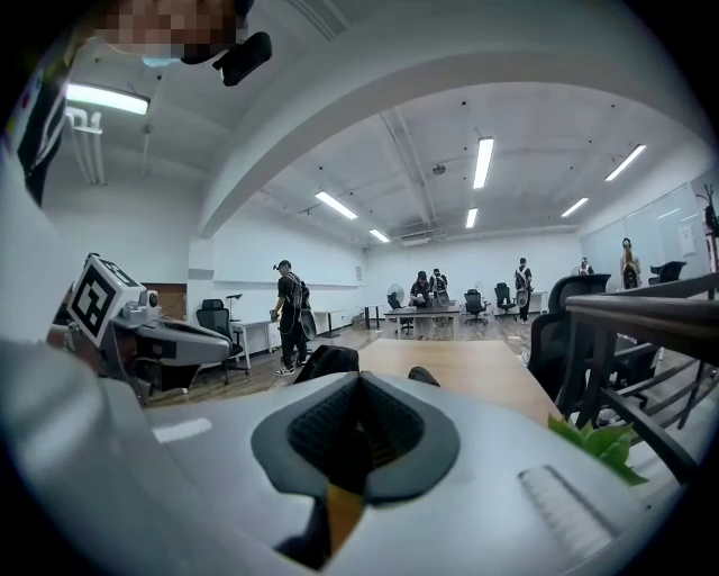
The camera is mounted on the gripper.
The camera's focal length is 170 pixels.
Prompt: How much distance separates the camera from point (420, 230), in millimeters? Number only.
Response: 5692

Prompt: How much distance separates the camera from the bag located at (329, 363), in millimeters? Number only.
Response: 333

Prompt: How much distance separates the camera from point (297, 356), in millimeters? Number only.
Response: 2761

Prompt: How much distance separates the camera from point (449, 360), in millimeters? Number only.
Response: 725

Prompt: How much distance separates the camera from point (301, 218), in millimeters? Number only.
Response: 4167

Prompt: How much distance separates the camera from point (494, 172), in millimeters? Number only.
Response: 2952

